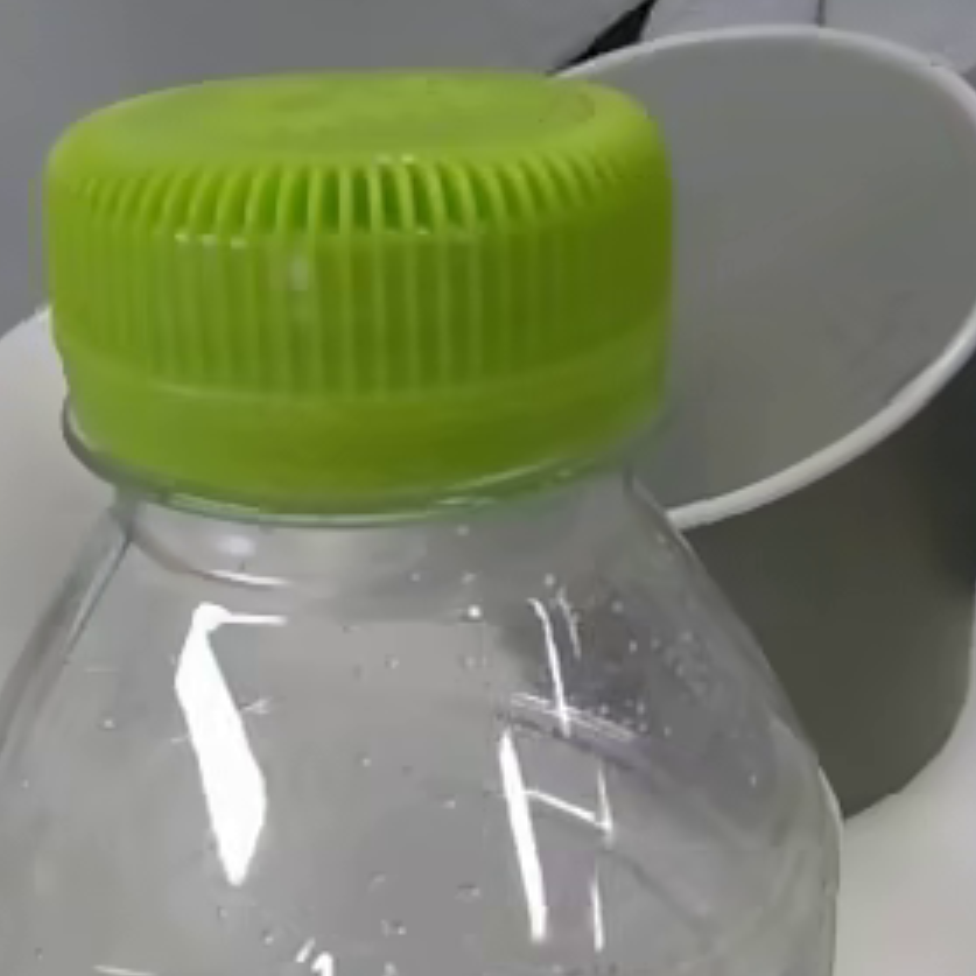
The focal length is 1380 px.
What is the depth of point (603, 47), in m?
2.096
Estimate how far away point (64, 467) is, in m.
0.831
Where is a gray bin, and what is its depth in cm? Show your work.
Pixel: (844, 257)
Endpoints: (785, 31), (905, 780)
Size in the image = √((905 − 785)² + (780 − 31)²) = 759 px
True size ≈ 26.6 cm
Depth = focal length × true size ÷ size in the image = 1380 × 26.6 ÷ 759 = 48.4 cm
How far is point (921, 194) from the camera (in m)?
0.423
